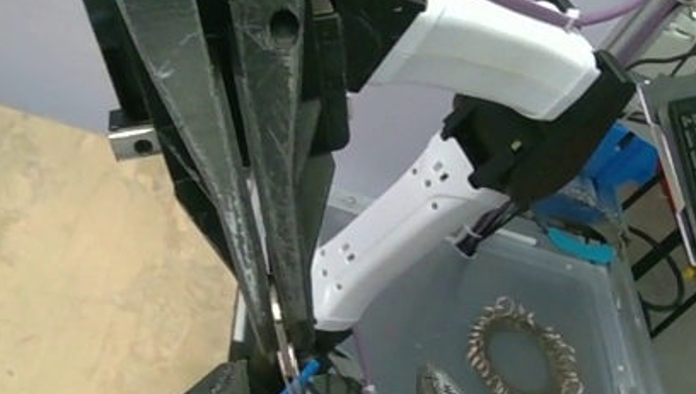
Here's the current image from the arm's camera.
Taking depth into account, point column 40, row 266 and point column 626, row 360 are 744 mm apart.
Between point column 626, row 360 and point column 500, row 11, the more distant from the lens is point column 626, row 360.
The camera's distance to point column 4, row 115 is greater than its distance to point column 577, row 115 by 347 mm.
From where the picture was taken, point column 40, row 266 is about 730 mm away.
Of point column 560, row 72 and point column 604, row 340, the lower depth value goes to point column 560, row 72.
The estimated distance from point column 560, row 72 to point column 500, row 11 is 65 mm.
The distance from point column 577, row 115 to point column 604, row 340 is 591 mm.
